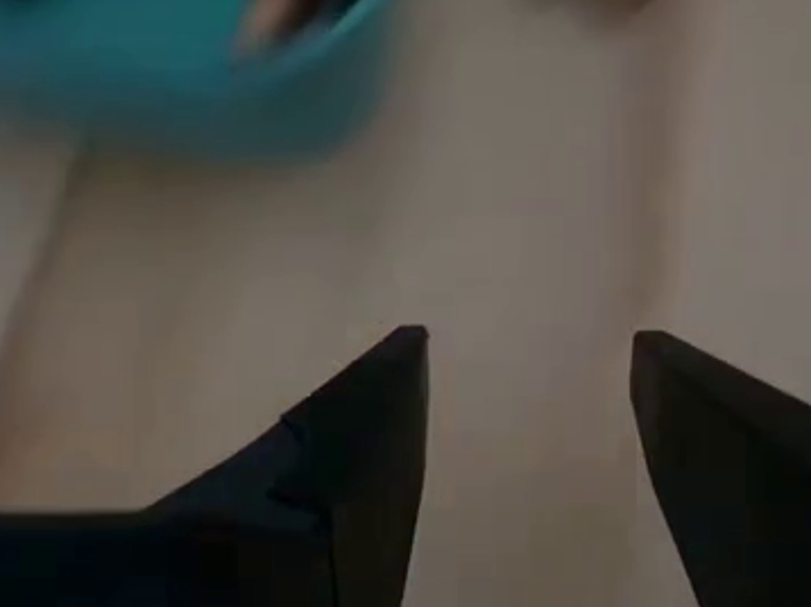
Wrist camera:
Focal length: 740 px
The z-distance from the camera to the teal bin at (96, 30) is 0.178 m.
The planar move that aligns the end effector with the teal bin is 0.099 m to the left and 0.041 m up.
